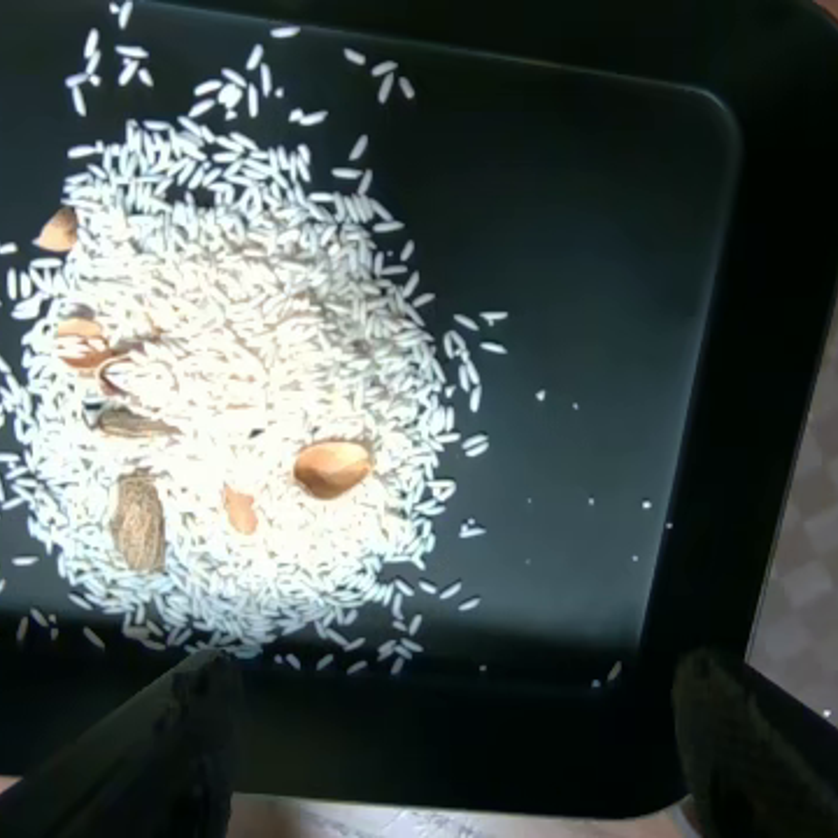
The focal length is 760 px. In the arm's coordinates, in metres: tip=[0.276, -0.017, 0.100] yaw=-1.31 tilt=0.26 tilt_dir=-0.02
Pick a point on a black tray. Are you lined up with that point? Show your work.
Black tray: pixel (638, 278)
Where the gripper would land: (421, 467)
Gap right in the image ~ 0.056 m
Gap up in the image ~ 0.049 m
Image right, in the arm's axes = (cos(yaw), sin(yaw)) = (cos(-1.31), sin(-1.31)) = (0.258, -0.966)
Image up, in the arm's axes = (-sin(yaw), cos(yaw)) = (0.966, 0.258)
Move = gap right * image right + gap up * image up = 0.056 * (0.258, -0.966) + 0.049 * (0.966, 0.258) = (0.062, -0.041) m
Target = tip + move = (0.276, -0.017) + (0.062, -0.041) = (0.338, -0.058) m
Distance to move = sqrt(0.062**2 + (-0.041)**2) = 0.074 m
Lined up (within 0.02 m)? 0.074 >= 0.02, so no
